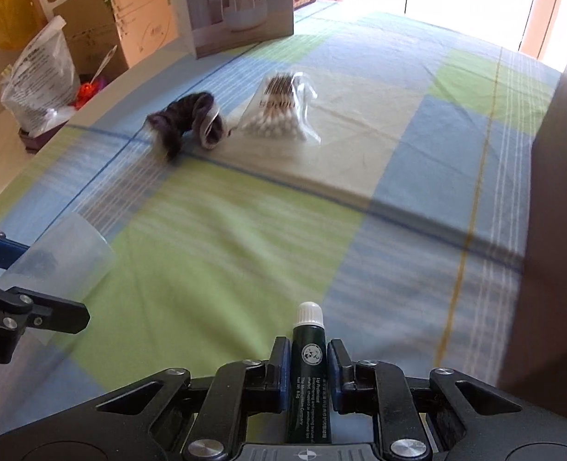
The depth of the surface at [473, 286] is 7.0 inches.
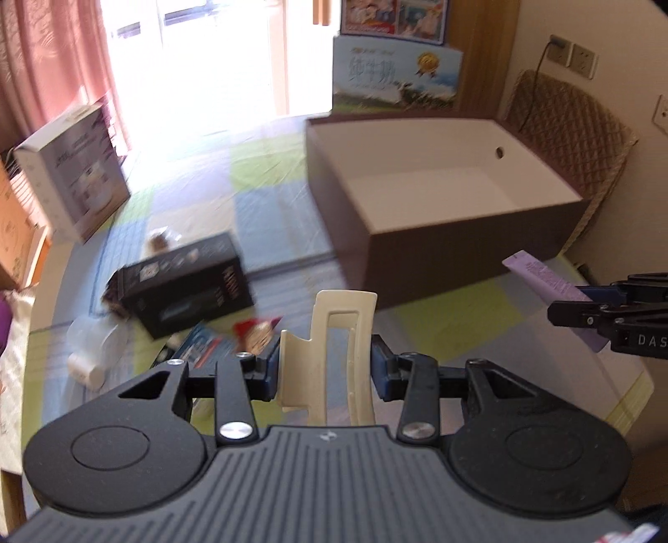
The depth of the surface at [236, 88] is 56.3 inches.
